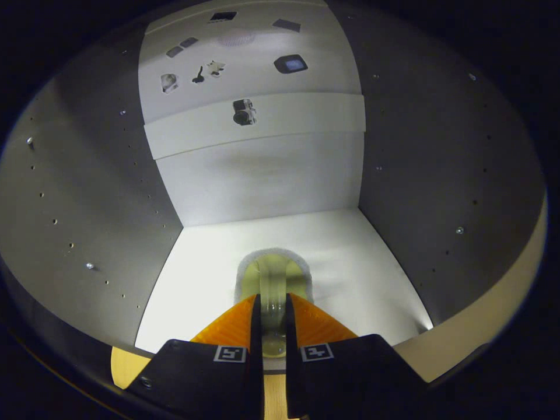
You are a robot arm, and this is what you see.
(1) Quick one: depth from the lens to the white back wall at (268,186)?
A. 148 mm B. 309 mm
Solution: B
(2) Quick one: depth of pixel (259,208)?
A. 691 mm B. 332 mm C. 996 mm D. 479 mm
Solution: B
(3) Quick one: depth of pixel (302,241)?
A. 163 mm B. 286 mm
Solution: B
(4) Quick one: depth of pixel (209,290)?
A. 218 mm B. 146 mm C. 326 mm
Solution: A
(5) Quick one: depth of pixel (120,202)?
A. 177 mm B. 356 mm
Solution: A
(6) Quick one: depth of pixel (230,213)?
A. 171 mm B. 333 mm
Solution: B
